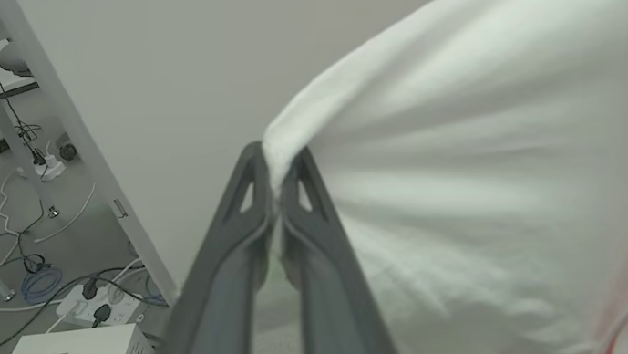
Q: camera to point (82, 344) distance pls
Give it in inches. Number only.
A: 32.0
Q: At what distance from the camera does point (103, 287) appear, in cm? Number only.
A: 110.7
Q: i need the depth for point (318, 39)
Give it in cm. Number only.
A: 53.5
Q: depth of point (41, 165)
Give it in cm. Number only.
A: 176.6
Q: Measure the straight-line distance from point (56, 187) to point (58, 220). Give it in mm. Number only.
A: 246
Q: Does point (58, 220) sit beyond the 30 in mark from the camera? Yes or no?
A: Yes.
